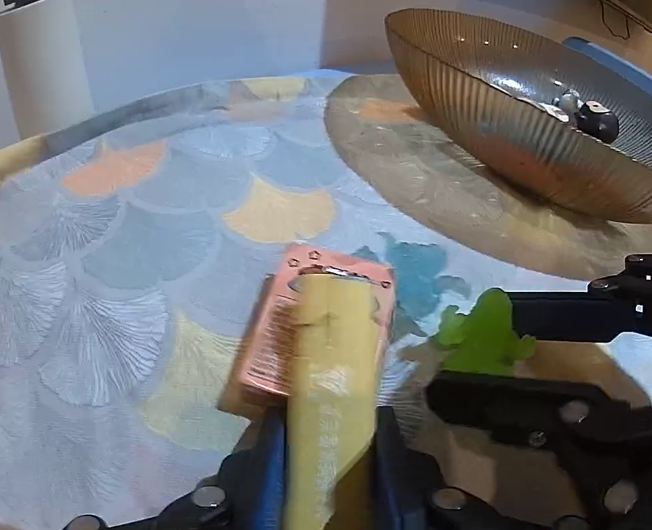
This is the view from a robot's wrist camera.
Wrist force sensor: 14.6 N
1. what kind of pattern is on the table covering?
pastel fan or scallop shapes
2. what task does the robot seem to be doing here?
picking up or placing small tabletop items
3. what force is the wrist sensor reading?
The wrist force sensor reads 14.6 N.
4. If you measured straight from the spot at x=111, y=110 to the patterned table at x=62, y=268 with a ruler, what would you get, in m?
The distance separating the spot at x=111, y=110 and the patterned table at x=62, y=268 is roughly 0.113 meters.
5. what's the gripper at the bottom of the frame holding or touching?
a pale yellow tube or packet
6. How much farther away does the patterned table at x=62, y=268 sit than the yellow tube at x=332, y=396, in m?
Seen from the camera, the patterned table at x=62, y=268 lies further off than the yellow tube at x=332, y=396 by about 0.040 meters.
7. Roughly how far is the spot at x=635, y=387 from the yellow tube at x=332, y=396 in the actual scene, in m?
Straight-line distance, the spot at x=635, y=387 to the yellow tube at x=332, y=396: 0.142 meters.
